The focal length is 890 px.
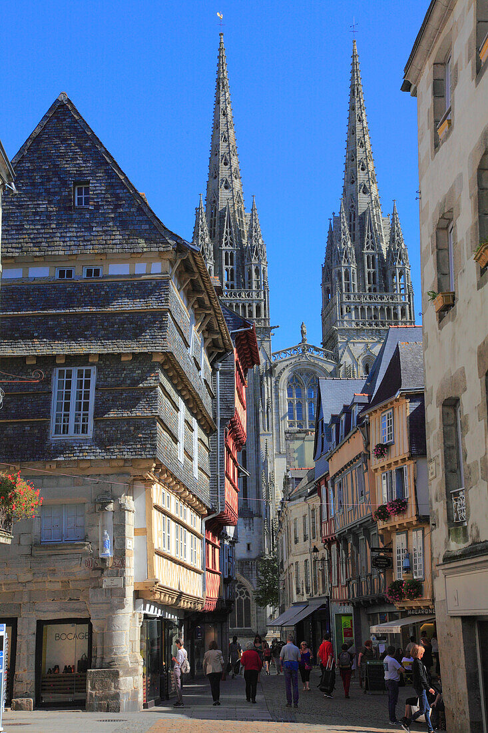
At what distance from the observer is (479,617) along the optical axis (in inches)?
494

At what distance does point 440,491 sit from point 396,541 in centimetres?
1321

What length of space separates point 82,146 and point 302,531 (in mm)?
29962

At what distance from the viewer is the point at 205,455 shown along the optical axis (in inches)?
1064

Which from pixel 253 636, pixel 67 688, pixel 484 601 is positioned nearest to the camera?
pixel 484 601

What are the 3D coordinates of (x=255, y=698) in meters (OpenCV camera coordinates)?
(0.25, 7.39, 19.81)

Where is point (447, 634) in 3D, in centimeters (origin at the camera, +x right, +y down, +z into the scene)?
(313, 413, 1374)

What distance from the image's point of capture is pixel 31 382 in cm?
1864

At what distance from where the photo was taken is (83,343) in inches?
742

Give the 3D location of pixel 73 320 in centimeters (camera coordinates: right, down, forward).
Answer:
(-366, -99, 1914)

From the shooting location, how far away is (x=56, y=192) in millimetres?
20266

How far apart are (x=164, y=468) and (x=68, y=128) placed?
27.6ft

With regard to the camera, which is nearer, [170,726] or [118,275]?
[170,726]

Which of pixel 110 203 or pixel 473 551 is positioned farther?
pixel 110 203

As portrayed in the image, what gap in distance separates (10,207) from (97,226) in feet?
6.81

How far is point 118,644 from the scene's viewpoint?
17047 millimetres

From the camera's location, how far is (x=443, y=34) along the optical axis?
14.8 m

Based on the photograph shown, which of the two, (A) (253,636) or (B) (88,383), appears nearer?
(B) (88,383)

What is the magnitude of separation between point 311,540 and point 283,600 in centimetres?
1380

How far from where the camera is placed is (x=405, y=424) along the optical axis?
26.1 metres

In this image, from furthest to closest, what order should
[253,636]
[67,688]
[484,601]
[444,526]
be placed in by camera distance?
1. [253,636]
2. [67,688]
3. [444,526]
4. [484,601]

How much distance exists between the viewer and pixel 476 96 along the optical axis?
500 inches

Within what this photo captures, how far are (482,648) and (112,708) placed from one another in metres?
7.50
